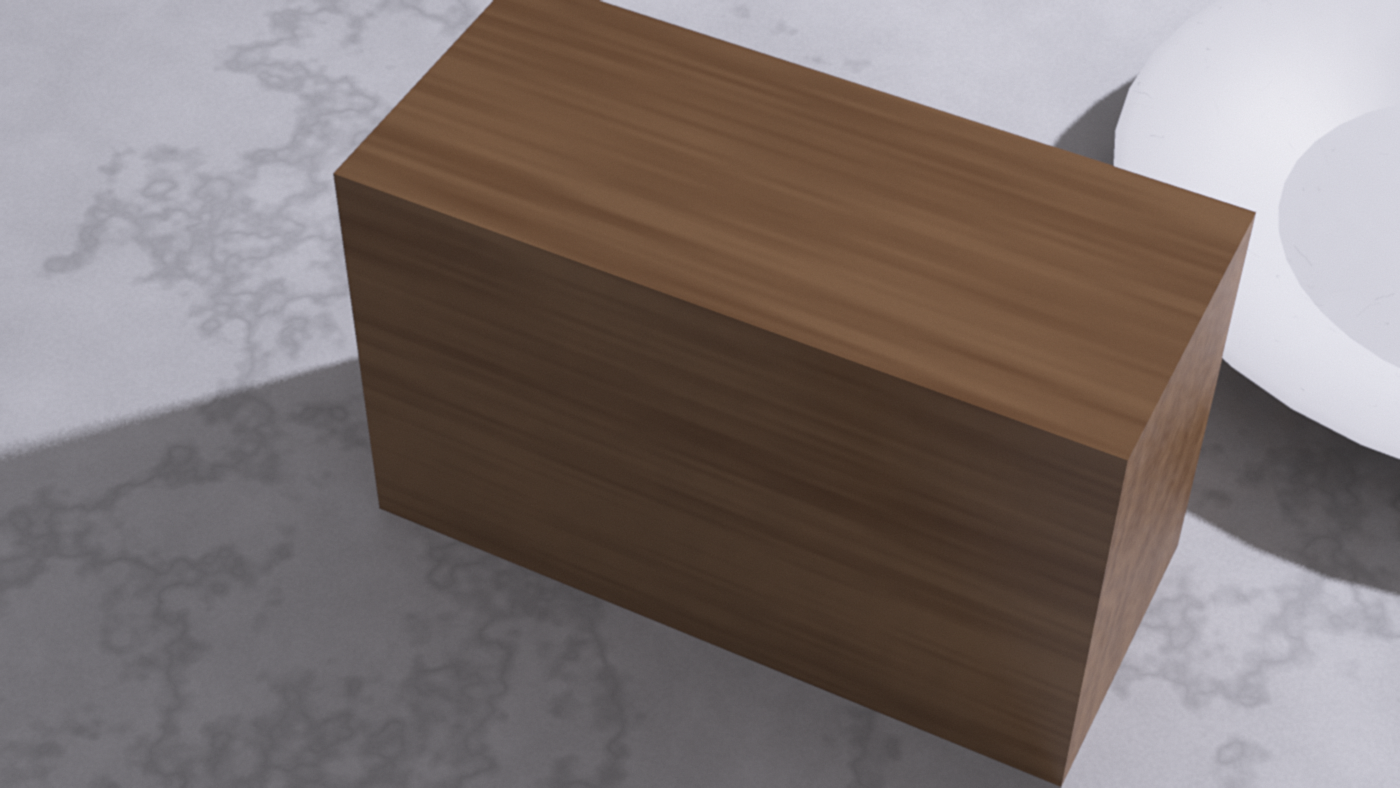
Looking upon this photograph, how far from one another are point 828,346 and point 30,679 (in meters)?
0.16

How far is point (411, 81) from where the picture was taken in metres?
0.54

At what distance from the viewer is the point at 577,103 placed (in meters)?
0.41

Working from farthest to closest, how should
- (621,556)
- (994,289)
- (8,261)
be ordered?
1. (8,261)
2. (621,556)
3. (994,289)

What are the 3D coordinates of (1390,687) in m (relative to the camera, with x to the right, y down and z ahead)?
(0.123, 0.052, 0.430)

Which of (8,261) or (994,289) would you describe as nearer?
(994,289)

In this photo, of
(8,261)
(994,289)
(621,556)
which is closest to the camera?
(994,289)

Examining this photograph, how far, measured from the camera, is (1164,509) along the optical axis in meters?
0.41

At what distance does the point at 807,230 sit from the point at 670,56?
0.162ft

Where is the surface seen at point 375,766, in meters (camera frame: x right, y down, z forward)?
(-0.056, 0.064, 0.417)

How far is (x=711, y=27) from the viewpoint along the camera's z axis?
55.8cm

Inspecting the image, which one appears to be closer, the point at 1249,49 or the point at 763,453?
the point at 763,453

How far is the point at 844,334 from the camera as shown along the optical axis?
37.1 cm

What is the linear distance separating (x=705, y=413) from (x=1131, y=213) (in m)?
0.08

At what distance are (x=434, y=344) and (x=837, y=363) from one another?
80 millimetres

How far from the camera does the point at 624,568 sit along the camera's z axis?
1.417ft

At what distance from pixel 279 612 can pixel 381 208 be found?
3.40 inches

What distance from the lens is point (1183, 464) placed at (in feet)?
1.37

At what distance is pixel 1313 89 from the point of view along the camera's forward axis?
1.742ft

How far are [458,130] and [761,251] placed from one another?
0.06 meters

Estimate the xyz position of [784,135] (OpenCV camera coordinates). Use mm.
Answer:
(14, -43, 403)

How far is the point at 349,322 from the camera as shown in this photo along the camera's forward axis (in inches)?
19.33

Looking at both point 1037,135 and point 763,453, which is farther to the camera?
point 1037,135
